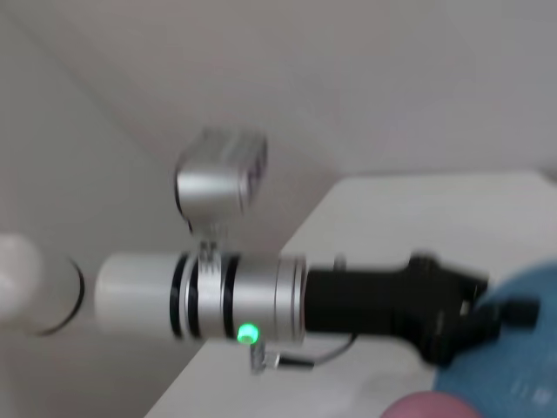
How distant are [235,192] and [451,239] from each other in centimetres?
34.6

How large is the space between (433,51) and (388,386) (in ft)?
1.122

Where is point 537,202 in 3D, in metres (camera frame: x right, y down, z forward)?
(0.264, -0.008, 0.555)

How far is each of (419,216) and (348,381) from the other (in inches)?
9.12

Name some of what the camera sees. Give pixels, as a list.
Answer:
- peach [426,407]
- bowl [526,369]

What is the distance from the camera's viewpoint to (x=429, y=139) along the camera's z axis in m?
0.664

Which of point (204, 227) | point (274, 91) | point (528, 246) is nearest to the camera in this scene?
point (204, 227)

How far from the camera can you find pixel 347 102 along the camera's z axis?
0.695 m

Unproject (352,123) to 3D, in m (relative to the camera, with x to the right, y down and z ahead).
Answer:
(0.094, -0.119, 0.721)

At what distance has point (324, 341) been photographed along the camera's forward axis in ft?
1.966

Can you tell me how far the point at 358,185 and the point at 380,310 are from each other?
0.505 meters

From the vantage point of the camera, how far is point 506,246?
53.5 cm

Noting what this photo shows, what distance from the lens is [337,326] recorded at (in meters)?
0.341

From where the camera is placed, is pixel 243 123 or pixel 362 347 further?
pixel 243 123

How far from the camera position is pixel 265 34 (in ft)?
2.246

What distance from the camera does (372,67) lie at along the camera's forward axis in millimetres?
622

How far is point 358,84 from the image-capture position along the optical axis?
65.8 centimetres
